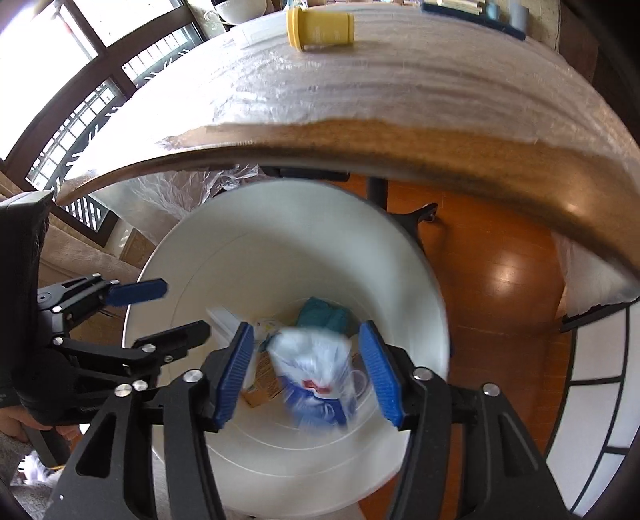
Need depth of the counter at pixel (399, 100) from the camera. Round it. 3 inches
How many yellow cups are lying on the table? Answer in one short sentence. There is one yellow cup on the table.
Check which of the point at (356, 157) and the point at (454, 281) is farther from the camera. the point at (454, 281)
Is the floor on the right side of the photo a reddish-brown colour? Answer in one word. Yes
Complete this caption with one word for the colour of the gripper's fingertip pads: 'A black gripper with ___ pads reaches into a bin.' Blue
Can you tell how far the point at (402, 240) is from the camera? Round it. 6 inches
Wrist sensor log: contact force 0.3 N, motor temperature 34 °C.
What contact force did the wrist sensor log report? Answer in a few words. 0.3 N
